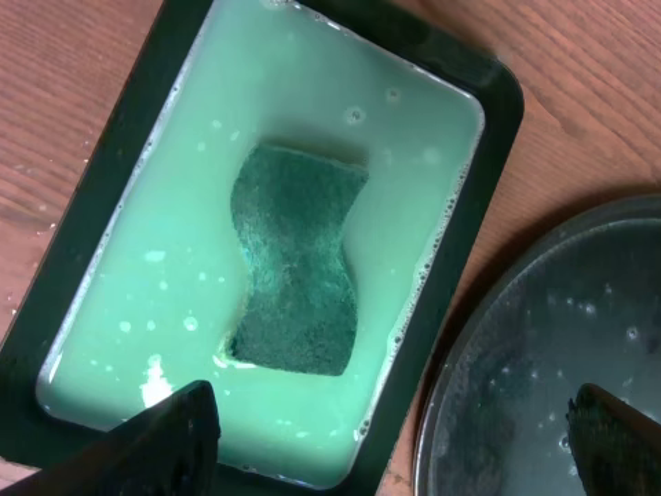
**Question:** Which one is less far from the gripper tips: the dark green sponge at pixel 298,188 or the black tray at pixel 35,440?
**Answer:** The dark green sponge

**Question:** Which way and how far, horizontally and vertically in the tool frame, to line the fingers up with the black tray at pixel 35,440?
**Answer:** Left by 16.8 cm and down by 10.0 cm

